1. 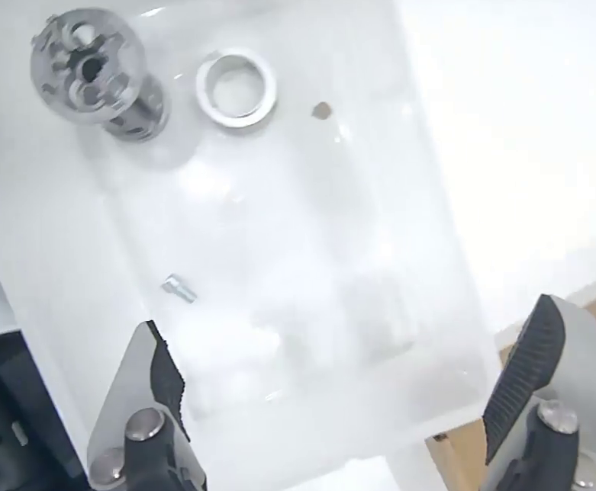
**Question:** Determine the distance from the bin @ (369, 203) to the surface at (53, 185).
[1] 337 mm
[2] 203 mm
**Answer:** 2

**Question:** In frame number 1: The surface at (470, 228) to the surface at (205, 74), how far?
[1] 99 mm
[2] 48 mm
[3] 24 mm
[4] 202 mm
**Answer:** 4

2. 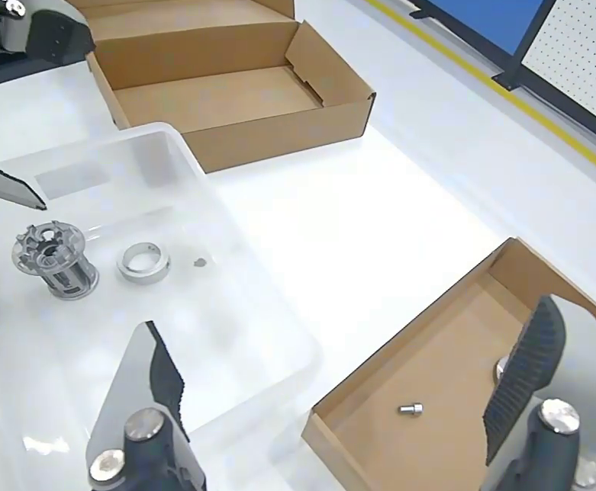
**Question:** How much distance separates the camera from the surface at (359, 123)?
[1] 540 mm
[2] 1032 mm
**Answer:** 1

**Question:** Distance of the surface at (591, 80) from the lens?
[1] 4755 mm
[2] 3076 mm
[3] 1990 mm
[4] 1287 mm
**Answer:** 4

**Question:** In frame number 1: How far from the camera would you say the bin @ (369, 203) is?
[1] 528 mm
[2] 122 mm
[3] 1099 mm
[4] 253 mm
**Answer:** 4

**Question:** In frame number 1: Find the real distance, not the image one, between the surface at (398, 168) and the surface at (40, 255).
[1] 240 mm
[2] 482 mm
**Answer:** 1

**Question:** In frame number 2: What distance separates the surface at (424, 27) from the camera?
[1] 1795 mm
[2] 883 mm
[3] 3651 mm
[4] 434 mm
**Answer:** 1

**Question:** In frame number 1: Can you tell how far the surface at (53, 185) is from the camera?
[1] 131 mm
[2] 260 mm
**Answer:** 2

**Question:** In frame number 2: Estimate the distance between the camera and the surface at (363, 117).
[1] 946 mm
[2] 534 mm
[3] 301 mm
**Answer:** 2

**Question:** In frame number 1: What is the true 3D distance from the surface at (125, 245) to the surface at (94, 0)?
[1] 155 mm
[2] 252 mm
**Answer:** 1

